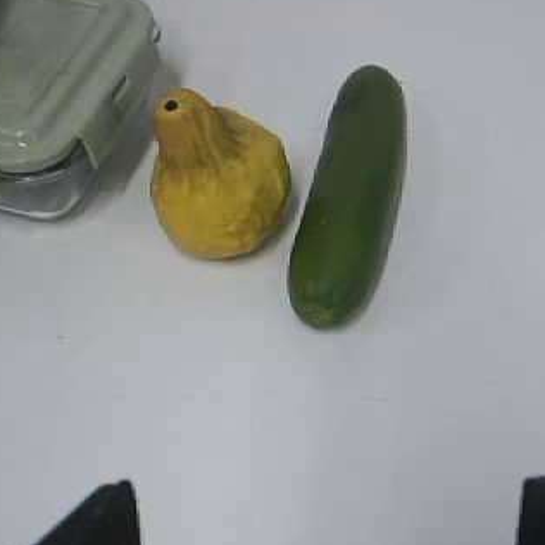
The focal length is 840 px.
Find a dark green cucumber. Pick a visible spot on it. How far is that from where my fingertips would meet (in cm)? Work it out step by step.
Where the fingertips would meet: pixel (328, 536), depth ≈ 12.1 cm
Dark green cucumber: pixel (349, 190), depth ≈ 40.2 cm
Forward = object depth - fingertip depth = 40.2 - 12.1 = 28.1 cm
Right of the fingertips ≈ 0.7 cm
Down from the fingertips ≈ -10.5 cm
Total distance = √(forward² + right² + down²) = √(28.1² + 0.7² + (-10.5)²) = 30.0 cm
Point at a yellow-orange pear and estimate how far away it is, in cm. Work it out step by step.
Location: (221, 173)
Edges: (215, 258), (226, 107)
Span in pixels = √((226 - 215)² + (258 - 107)²) = 151 px
True span ≈ 7.1 cm
Distance from the camera = focal length × true span / span in pixels = 840 × 7.1 / 151 = 39.5 cm
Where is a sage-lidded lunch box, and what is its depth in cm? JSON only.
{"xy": [19, 88], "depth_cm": 40.8}
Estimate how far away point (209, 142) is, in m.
0.378
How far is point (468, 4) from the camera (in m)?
0.558
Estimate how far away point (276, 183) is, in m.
0.406
